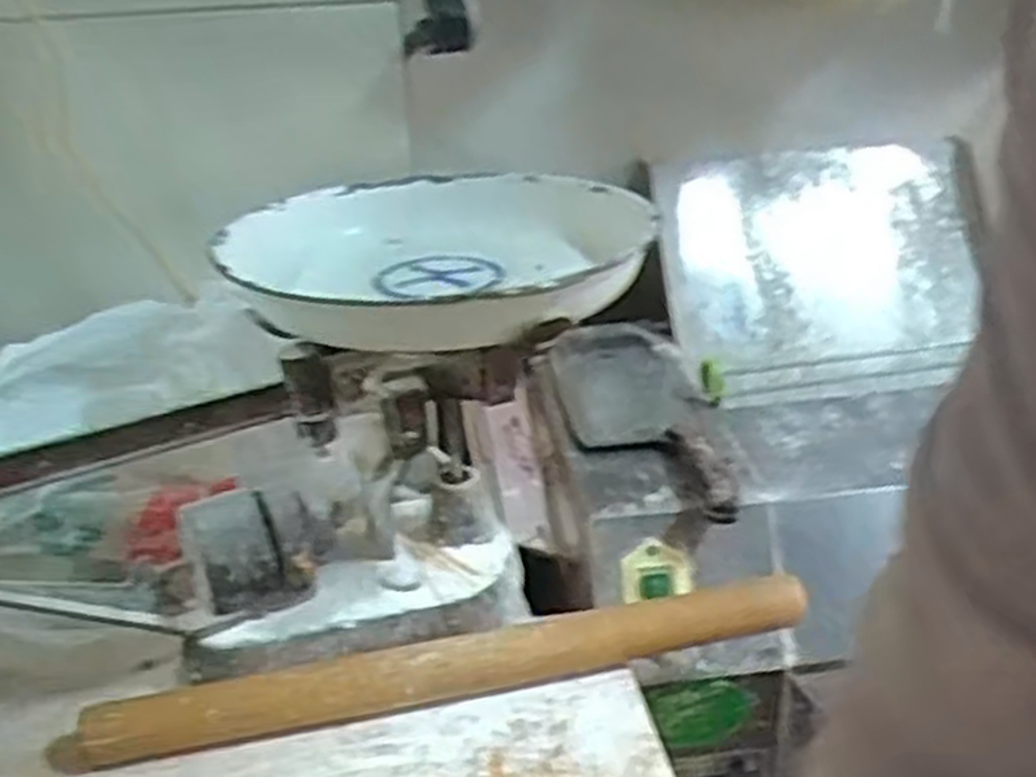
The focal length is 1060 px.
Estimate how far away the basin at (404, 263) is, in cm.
66.5
